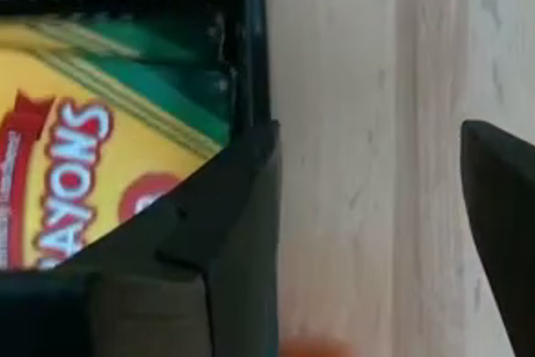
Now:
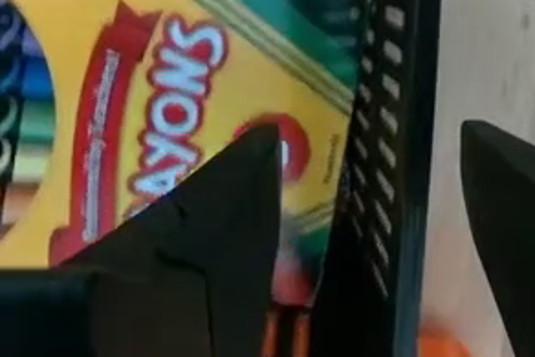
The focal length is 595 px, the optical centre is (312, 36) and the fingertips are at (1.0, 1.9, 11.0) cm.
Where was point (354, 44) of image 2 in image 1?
[224, 110]
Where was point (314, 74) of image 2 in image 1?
[189, 137]
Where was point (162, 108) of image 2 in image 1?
[59, 177]
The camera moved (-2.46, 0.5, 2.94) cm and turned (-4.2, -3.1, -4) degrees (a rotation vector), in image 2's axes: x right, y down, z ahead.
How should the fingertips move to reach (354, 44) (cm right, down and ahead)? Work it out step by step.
In image 1: (224, 110)
Lens distortion: small
With the camera's turn undone = (224, 110) rotated by (4.2, 3.1, 4) degrees = (254, 61)
Shift in x = 254 - 354 = -100 px
Pixels from centre = 254 - 312 = -58 px
Depth = (focal length × move right - pixels from centre × move ahead) / shift = (595 × (-2.46) - (-58) × 2.94) / (-100) = (-1463.7 - (-170.52)) / (-100) = -1293.18 / (-100) = 12.9 cm
Right of the camera = (x - centre x) × depth / focal length = (354 - 312) × 12.9 / 595 = 0.9 cm
Down from the camera = (y - centre y) × depth / focal length = (44 - 36) × 12.9 / 595 = 0.2 cm
Offset = (right, down, depth) - fingertips = (0.9, 0.2, 12.9) - (1.0, 1.9, 11.0) = (-0.1, -1.7, 1.9) cm
Would closing now pinch that exact spot? no
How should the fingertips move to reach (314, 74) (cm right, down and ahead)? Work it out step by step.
In image 1: (189, 137)
Lens distortion: small
With the camera's turn undone = (189, 137) rotated by (4.2, 3.1, 4) degrees = (218, 84)
Shift in x = 218 - 314 = -96 px
Pixels from centre = 218 - 312 = -94 px
Depth = (focal length × move right - pixels from centre × move ahead) / shift = (595 × (-2.46) - (-94) × 2.94) / (-96) = (-1463.7 - (-276.36)) / (-96) = -1187.34 / (-96) = 12.4 cm
Right of the camera = (x - centre x) × depth / focal length = (314 - 312) × 12.4 / 595 = 0.0 cm
Down from the camera = (y - centre y) × depth / focal length = (74 - 36) × 12.4 / 595 = 0.8 cm
Offset = (right, down, depth) - fingertips = (0.0, 0.8, 12.4) - (1.0, 1.9, 11.0) = (-1.0, -1.1, 1.4) cm
Would closing now pinch that exact spot? no
